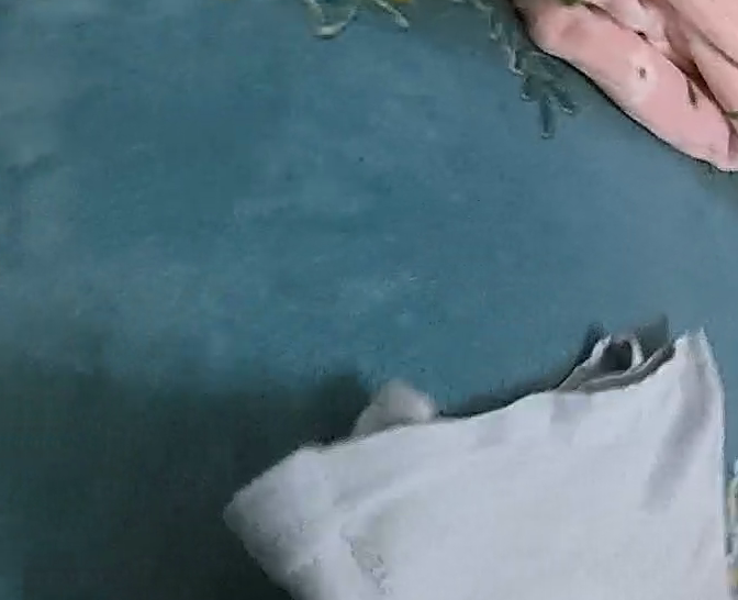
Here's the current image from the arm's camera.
Work out which of pixel (189, 339) and pixel (661, 54) is closer to the camera. Answer: Pixel (189, 339) is nearer.
Range to pixel (208, 586)? Use cm. Answer: I'd estimate 16.4 centimeters.
what depth is pixel (667, 306) at
Use cm. Answer: Estimated at 36.6 centimeters.
